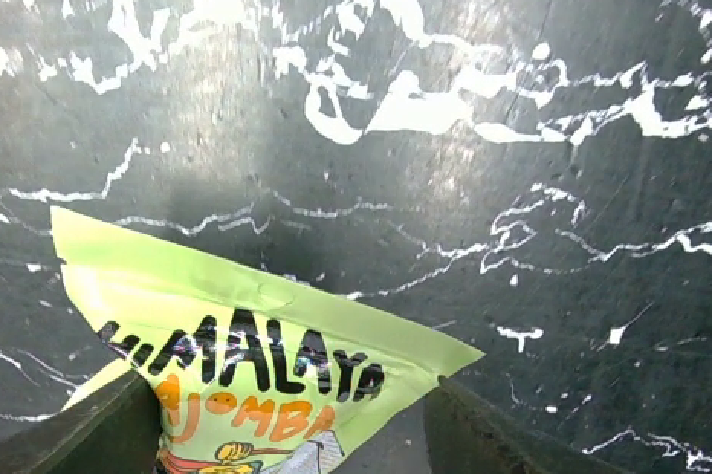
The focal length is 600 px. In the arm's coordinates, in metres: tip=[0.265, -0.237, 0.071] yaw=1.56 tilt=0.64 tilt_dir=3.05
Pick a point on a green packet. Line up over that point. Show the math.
Green packet: pixel (274, 375)
Spot straight below the gripper: (291, 387)
Offset right in the image ≈ -0.004 m
Offset up in the image ≈ 0.008 m
Image right, in the arm's axes = (cos(yaw), sin(yaw)) = (cos(1.56), sin(1.56)) = (0.011, 1.000)
Image up, in the arm's axes = (-sin(yaw), cos(yaw)) = (-1.000, 0.011)
Move = offset right · image right + offset up · image up = -0.004 · (0.011, 1.000) + 0.008 · (-1.000, 0.011) = (-0.008, -0.004) m
Target = tip + move = (0.265, -0.237) + (-0.008, -0.004) = (0.257, -0.241) m
Length of the move = √((-0.008)² + (-0.004)²) = 0.009 m
Lined up already (within 0.02 m)? 0.009 < 0.02, so yes
